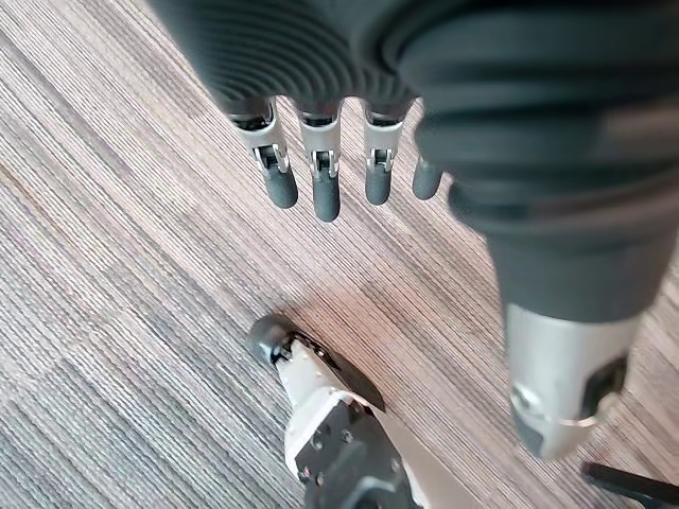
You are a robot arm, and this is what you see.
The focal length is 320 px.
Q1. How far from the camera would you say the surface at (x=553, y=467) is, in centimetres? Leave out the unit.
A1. 44.3

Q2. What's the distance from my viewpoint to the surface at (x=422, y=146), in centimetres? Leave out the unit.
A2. 5.4

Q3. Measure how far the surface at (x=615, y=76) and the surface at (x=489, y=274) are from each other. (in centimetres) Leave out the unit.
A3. 49.3

